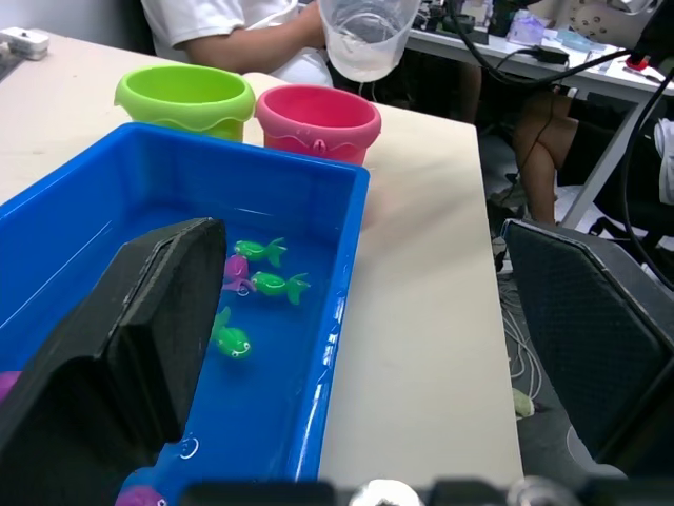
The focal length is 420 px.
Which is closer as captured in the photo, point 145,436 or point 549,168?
point 145,436

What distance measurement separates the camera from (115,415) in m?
0.060

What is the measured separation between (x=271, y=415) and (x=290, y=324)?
63 millimetres

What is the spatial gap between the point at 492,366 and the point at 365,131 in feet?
0.689

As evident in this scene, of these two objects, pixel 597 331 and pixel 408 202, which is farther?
pixel 408 202

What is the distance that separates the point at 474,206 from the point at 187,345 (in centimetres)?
42.7

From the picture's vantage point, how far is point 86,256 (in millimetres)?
283

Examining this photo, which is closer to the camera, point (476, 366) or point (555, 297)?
point (555, 297)

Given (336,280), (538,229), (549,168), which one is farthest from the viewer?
(549,168)

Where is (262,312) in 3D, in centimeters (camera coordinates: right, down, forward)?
(-4.7, 3.9, 27.1)

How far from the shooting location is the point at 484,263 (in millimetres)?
380

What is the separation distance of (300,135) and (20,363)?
0.240 metres

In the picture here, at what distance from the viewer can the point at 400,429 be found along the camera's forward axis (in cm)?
23.9

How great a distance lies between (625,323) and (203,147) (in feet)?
0.994

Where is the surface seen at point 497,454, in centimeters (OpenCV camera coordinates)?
(9.4, 11.7, 23.7)

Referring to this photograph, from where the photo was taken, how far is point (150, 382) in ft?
0.206

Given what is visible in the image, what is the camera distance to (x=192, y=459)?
0.196 m

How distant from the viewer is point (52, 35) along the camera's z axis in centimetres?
70.1

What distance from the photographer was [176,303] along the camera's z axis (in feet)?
0.218

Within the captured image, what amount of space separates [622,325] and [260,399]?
0.638 ft

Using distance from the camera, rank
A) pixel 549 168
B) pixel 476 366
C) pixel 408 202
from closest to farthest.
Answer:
1. pixel 476 366
2. pixel 408 202
3. pixel 549 168

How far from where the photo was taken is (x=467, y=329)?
1.021ft

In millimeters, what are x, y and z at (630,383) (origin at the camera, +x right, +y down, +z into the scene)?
(44, 19, 60)
